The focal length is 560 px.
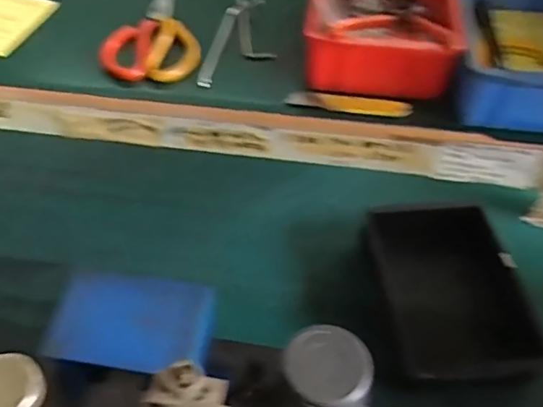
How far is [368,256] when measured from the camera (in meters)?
0.889

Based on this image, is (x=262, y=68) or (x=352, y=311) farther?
(x=352, y=311)

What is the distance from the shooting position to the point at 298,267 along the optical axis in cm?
89.8

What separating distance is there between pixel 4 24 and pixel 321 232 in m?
0.531

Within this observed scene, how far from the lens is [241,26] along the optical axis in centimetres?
57.7

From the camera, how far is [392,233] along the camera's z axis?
3.019 ft

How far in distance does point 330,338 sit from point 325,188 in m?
0.403

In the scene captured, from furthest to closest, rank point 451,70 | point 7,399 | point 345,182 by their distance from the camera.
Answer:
point 345,182, point 451,70, point 7,399

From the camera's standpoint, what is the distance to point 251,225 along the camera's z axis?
91.3 cm

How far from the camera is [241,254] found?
0.909m

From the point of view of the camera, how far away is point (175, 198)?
37.52 inches

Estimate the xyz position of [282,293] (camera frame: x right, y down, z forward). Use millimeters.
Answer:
(17, 144, 895)

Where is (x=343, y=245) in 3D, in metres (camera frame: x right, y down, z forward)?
(0.114, 0.066, 0.886)

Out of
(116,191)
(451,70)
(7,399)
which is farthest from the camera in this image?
(116,191)

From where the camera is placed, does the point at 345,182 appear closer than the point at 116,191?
Yes

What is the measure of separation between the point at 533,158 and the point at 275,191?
46.0 centimetres

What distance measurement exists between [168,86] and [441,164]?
26.6cm

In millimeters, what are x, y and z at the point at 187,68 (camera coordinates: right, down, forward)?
(-81, -130, 534)

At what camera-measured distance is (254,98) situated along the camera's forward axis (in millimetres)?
525

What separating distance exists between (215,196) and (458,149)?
49.6 cm

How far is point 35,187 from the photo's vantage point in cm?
103.5

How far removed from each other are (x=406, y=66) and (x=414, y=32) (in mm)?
68
